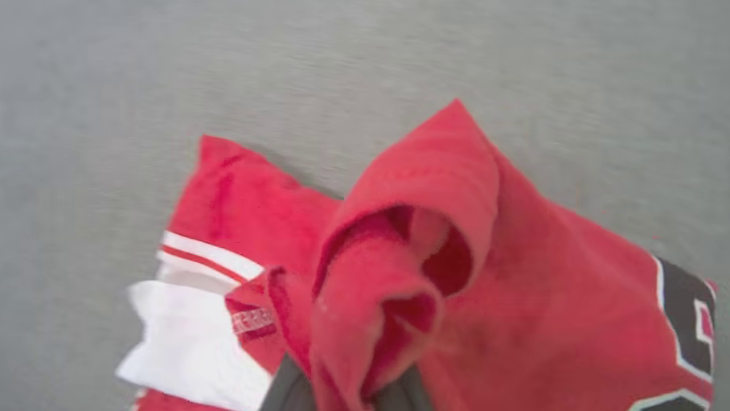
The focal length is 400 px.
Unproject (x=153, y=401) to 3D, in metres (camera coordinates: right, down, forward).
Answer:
(-0.106, 0.098, 0.182)

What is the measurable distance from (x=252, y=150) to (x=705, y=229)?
0.752 ft

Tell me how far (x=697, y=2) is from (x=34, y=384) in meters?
0.465

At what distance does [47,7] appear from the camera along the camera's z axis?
1.358 feet

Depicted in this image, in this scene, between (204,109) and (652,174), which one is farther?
(204,109)

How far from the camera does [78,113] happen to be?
1.028 feet

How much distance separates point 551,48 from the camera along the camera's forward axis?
237 millimetres

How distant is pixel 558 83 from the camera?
226 mm

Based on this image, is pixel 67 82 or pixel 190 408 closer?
pixel 190 408

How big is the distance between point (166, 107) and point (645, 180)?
0.976 ft

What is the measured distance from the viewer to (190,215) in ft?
0.713

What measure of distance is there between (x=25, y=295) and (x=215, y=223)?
0.173 metres

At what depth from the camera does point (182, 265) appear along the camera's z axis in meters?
0.206

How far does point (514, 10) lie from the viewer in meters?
0.257

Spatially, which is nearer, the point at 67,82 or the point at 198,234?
the point at 198,234

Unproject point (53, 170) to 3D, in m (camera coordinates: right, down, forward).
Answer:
(-0.241, -0.028, 0.294)

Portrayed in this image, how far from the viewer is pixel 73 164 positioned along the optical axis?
290 millimetres

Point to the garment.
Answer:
(553, 317)
